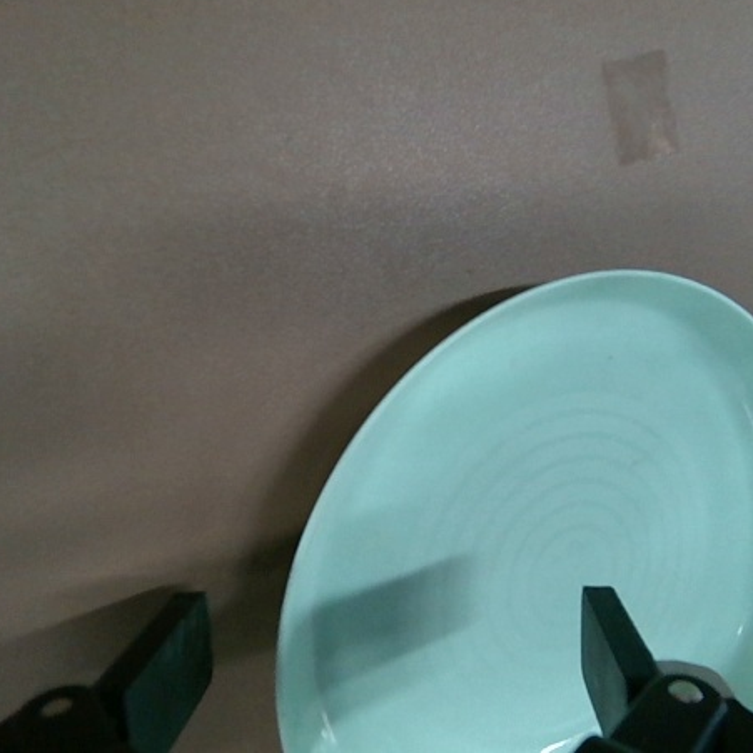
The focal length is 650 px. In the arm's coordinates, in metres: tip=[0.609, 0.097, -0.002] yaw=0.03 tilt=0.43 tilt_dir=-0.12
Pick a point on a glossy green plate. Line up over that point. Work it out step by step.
Glossy green plate: at (610, 431)
Spot straight below the gripper: (392, 596)
Offset right in the image ≈ 0.070 m
Offset up in the image ≈ 0.034 m
Image right, in the arm's axes = (cos(yaw), sin(yaw)) = (cos(0.03), sin(0.03)) = (1.000, 0.030)
Image up, in the arm's axes = (-sin(yaw), cos(yaw)) = (-0.030, 1.000)
Move = offset right × image right + offset up × image up = 0.070 × (1.000, 0.030) + 0.034 × (-0.030, 1.000) = (0.069, 0.036) m
Goal = tip + move = (0.609, 0.097) + (0.069, 0.036) = (0.678, 0.133) m
Length of the move = √(0.069² + 0.036²) = 0.078 m
Lined up to begin with (within 0.02 m)? 0.078 ≥ 0.02, so no
